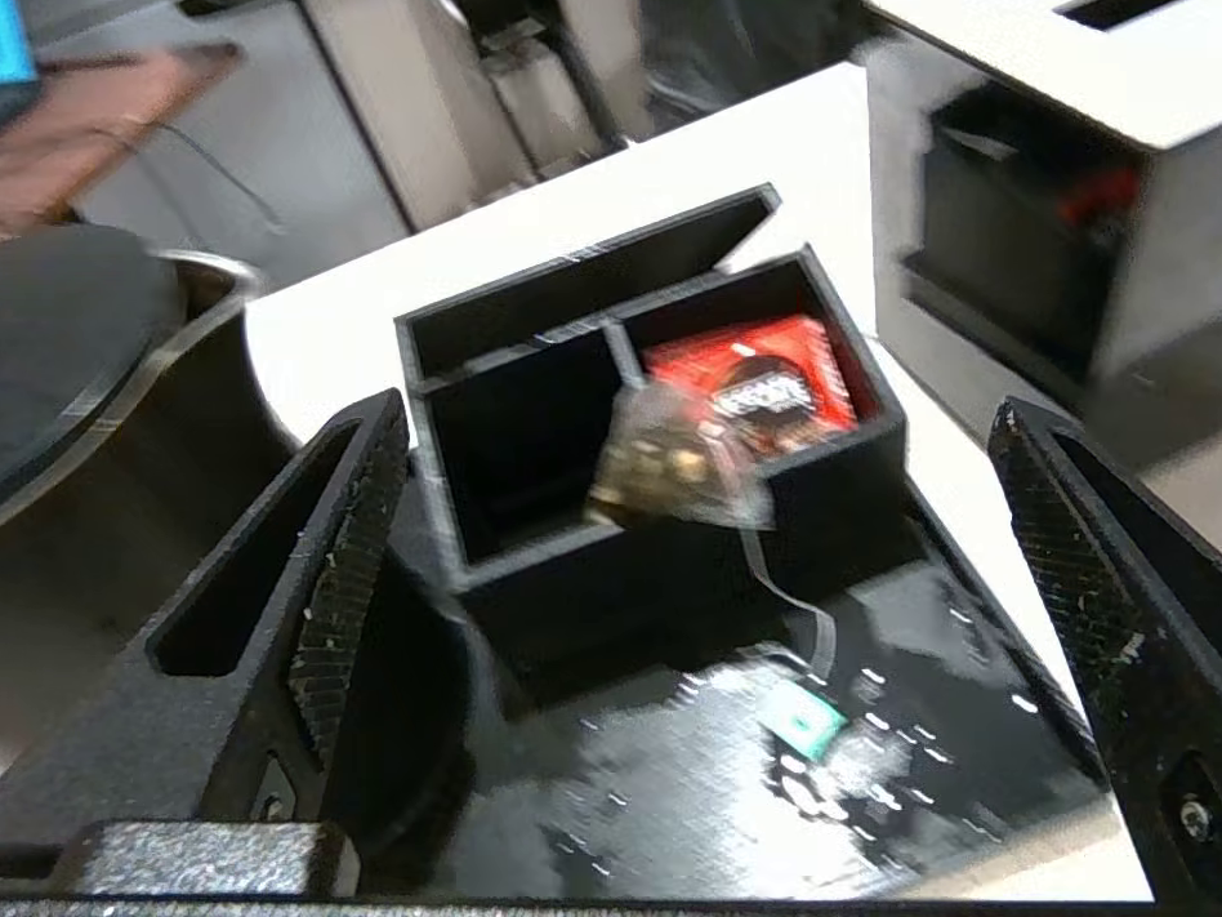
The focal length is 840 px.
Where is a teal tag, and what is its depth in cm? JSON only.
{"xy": [802, 722], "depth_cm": 27.4}
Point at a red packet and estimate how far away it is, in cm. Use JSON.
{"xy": [767, 374], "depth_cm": 31.7}
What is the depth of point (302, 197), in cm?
147.2
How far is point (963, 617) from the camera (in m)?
0.288
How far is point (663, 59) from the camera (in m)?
1.480
